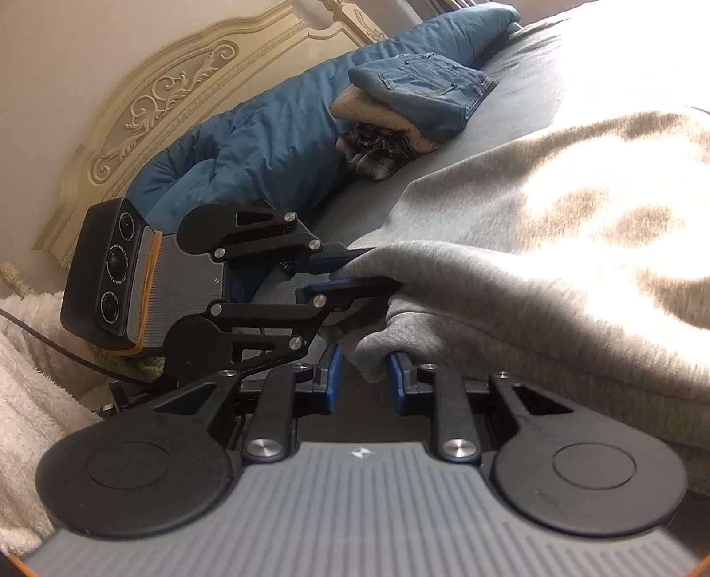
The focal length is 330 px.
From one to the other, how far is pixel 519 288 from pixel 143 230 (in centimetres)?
22.7

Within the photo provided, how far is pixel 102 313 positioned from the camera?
141mm

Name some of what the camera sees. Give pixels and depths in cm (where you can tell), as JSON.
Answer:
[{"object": "white fluffy blanket", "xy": [26, 377]}, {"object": "carved headboard", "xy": [177, 97], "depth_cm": 99.8}, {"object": "blue duvet", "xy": [266, 147], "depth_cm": 66.0}, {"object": "sweatshirt", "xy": [510, 275], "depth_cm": 13.3}]

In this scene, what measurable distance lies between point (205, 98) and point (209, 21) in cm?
39.5

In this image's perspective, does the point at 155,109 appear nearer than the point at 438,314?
No

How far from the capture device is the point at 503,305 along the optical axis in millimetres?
133

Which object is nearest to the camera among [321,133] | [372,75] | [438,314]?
[438,314]

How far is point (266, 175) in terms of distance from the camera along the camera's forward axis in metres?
0.64

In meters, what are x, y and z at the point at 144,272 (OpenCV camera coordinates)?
(-0.145, -0.002, 0.189)

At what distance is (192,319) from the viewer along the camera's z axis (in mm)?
188

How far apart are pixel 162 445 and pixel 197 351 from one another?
145 millimetres

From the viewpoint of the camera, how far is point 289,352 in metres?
0.18

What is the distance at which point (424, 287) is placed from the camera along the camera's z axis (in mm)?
179

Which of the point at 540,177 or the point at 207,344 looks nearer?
the point at 207,344

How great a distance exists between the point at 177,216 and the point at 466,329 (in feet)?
2.26

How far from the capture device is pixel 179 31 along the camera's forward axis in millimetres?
931

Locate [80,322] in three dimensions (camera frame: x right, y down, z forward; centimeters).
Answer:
(-16.4, 2.7, 14.0)

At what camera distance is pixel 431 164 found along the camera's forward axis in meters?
0.49
